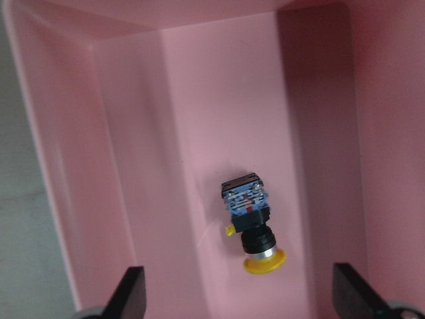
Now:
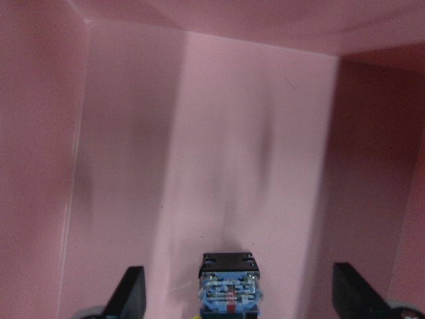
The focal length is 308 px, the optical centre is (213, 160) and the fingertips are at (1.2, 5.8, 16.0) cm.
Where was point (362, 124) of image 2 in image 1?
[306, 55]
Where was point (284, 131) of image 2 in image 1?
[251, 80]
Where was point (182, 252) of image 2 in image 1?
[207, 187]
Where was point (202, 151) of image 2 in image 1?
[197, 113]
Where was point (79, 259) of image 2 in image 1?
[137, 216]
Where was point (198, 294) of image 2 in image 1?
[225, 207]
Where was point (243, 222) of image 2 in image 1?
[242, 153]
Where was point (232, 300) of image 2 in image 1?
[248, 203]
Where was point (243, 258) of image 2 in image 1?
[249, 177]
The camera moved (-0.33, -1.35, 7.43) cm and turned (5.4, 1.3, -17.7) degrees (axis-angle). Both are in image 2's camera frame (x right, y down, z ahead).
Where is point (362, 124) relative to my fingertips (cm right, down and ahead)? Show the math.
Same point in image 1: (306, 55)
Lens distortion: small
Without the rotation = (306, 55) rotated by (-5.4, -1.3, 17.7) degrees = (319, 118)
Shift in x = 319 - 362 = -43 px
Pixels from centre = 319 - 213 = 106 px
Depth = (focal length × move right - pixels from centre × move ahead) / shift = (308 × (-0.33) - 106 × 7.43) / (-43) = (-101.64 - 787.58) / (-43) = -889.22 / (-43) = 20.7 cm
Right of the camera = (x - centre x) × depth / focal length = (362 - 213) × 20.7 / 308 = 10.0 cm
Down from the camera = (y - centre y) × depth / focal length = (124 - 160) × 20.7 / 308 = -2.4 cm
From the fingertips = (right, down, depth) - fingertips = (10.0, -2.4, 20.7) - (1.2, 5.8, 16.0) = (8.8, -8.2, 4.7) cm
Between the fingers? no
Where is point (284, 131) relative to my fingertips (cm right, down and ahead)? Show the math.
Same point in image 1: (251, 80)
Lens distortion: small
Without the rotation = (251, 80) rotated by (-5.4, -1.3, 17.7) degrees = (261, 124)
Shift in x = 261 - 284 = -23 px
Pixels from centre = 261 - 213 = 48 px
Depth = (focal length × move right - pixels from centre × move ahead) / shift = (308 × (-0.33) - 48 × 7.43) / (-23) = (-101.64 - 356.64) / (-23) = -458.28 / (-23) = 19.9 cm
Right of the camera = (x - centre x) × depth / focal length = (284 - 213) × 19.9 / 308 = 4.6 cm
Down from the camera = (y - centre y) × depth / focal length = (131 - 160) × 19.9 / 308 = -1.9 cm
From the fingertips = (right, down, depth) - fingertips = (4.6, -1.9, 19.9) - (1.2, 5.8, 16.0) = (3.4, -7.7, 3.9) cm
Between the fingers? no
